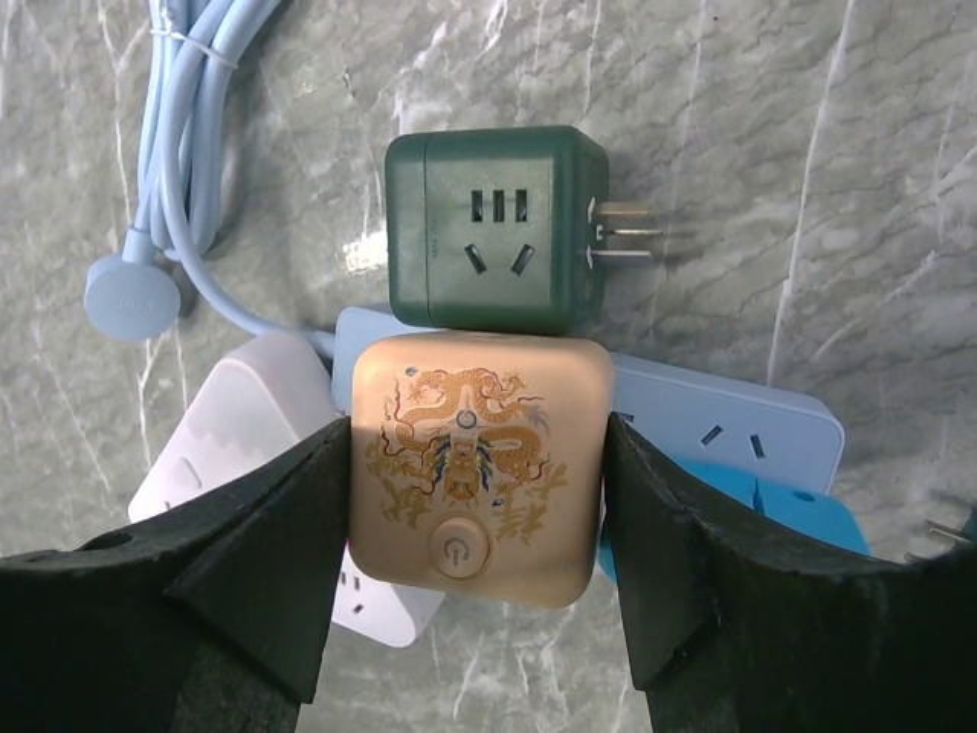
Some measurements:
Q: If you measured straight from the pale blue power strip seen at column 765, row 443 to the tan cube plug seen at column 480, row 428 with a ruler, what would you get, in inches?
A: The real-world distance between the pale blue power strip seen at column 765, row 443 and the tan cube plug seen at column 480, row 428 is approximately 4.0 in.
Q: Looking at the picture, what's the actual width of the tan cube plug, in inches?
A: The span of the tan cube plug from edge to edge is 2.1 in.
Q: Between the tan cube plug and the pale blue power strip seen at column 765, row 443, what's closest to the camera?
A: Between the tan cube plug and the pale blue power strip seen at column 765, row 443, the lens is nearest to the tan cube plug.
